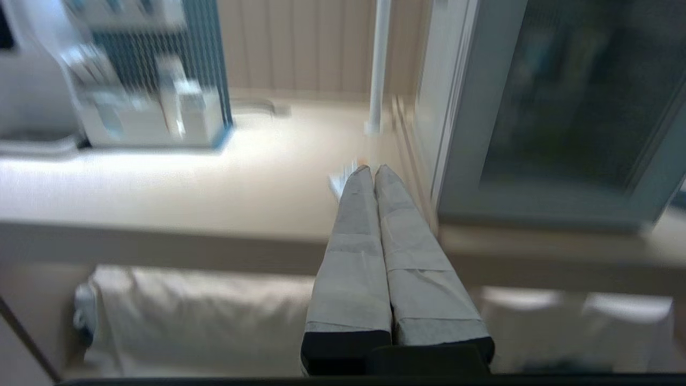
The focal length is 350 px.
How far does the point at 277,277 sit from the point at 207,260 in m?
0.123

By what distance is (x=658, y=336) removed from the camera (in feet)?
2.537

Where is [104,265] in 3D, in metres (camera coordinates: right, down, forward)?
(-0.420, 0.119, 0.614)

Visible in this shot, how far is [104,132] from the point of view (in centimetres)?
79.1

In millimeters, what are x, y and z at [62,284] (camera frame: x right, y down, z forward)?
(-681, 210, 846)

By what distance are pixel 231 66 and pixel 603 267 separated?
1081 mm

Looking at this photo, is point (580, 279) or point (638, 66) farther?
point (580, 279)

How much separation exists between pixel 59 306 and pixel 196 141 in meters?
0.523

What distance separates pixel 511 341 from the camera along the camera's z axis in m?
0.821

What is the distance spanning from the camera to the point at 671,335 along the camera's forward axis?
797 mm

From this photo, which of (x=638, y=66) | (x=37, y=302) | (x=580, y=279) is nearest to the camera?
(x=638, y=66)

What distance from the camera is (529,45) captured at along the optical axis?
44.8 centimetres

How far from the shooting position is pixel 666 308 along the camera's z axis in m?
0.771

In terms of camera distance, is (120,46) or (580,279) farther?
(120,46)

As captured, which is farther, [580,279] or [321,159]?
[321,159]

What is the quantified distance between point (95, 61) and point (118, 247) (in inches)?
17.87

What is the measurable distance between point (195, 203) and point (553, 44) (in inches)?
23.78

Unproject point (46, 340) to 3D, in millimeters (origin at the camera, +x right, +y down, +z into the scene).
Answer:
(-692, 333, 814)

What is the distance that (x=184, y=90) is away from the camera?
2.508ft

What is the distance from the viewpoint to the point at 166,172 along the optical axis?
72.6 cm

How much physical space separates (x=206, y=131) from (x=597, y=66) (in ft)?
2.410

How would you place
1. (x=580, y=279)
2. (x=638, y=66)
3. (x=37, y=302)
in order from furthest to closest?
(x=37, y=302) > (x=580, y=279) > (x=638, y=66)

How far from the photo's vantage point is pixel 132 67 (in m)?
0.847
